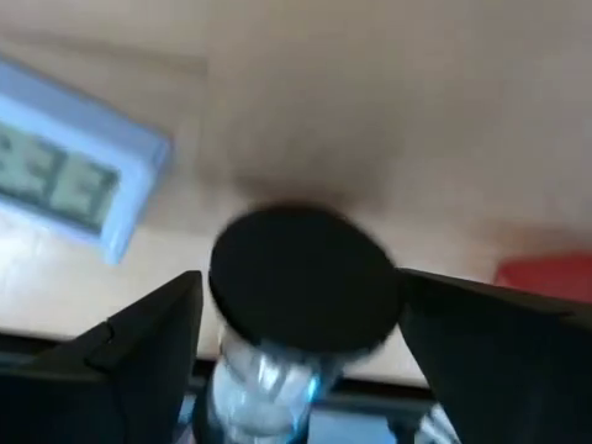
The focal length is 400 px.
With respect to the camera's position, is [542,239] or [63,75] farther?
[542,239]

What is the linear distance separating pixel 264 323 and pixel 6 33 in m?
0.083

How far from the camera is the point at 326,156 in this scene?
103 millimetres

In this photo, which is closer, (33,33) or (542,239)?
(33,33)

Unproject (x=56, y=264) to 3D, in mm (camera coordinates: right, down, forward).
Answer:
(-79, 14, 126)

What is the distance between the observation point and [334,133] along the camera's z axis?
3.90 inches

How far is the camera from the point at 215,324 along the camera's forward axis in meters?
0.149

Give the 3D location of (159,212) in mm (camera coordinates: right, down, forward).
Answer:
(-39, -3, 113)

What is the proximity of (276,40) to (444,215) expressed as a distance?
0.218 feet

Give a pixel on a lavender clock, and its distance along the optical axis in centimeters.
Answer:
[8, 147], 8.4 centimeters

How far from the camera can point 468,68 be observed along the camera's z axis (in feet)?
0.295

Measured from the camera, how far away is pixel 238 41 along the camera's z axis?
0.084m

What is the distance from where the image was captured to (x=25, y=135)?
83mm

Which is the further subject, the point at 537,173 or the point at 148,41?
the point at 537,173

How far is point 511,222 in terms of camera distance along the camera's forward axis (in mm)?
118

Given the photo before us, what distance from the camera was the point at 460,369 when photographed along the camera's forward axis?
8.0 cm

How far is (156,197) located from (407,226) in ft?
0.237

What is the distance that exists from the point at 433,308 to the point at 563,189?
0.055 meters

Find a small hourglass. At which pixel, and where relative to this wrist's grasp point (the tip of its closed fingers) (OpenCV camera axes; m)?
(302, 290), offset (0.000, -0.003, -0.019)
